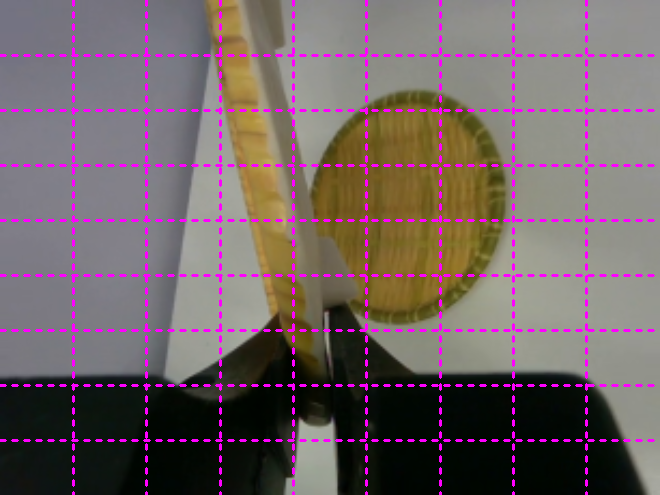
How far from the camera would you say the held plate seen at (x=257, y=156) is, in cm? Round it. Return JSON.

{"value_cm": 9}

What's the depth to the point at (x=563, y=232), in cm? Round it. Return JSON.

{"value_cm": 24}

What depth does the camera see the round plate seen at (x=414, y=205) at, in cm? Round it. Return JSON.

{"value_cm": 31}

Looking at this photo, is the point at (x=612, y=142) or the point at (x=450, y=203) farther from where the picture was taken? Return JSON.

{"value": "point at (x=450, y=203)"}

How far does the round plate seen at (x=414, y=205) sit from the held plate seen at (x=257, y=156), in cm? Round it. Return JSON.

{"value_cm": 23}

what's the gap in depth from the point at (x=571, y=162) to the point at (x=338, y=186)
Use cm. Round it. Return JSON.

{"value_cm": 11}

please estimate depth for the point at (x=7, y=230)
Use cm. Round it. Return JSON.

{"value_cm": 45}

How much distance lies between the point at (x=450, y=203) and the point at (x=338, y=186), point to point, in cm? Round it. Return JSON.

{"value_cm": 10}

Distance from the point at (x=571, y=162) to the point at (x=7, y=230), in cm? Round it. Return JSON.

{"value_cm": 55}

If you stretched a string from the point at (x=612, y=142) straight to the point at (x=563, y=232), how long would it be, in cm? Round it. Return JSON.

{"value_cm": 6}

